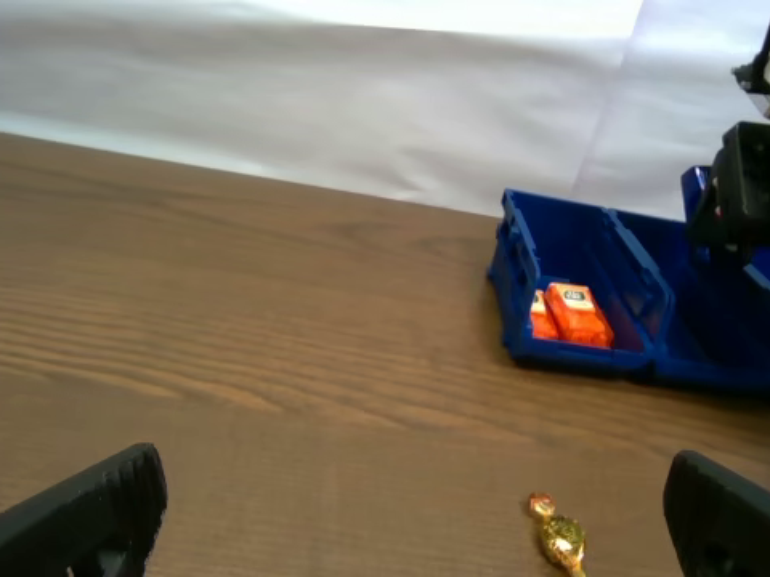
Depth reading at the orange box @ (581, 321)? About 401 millimetres
What lateral offset separates the orange box @ (581, 321) from the gripper's fingertips? 119 millimetres to the right
How far forward until the jaws are level with the gold candy? About 112 millimetres
I'm trying to aim at the gold candy — tell me the sideways and up/down shift. 74 millimetres to the right and 155 millimetres down
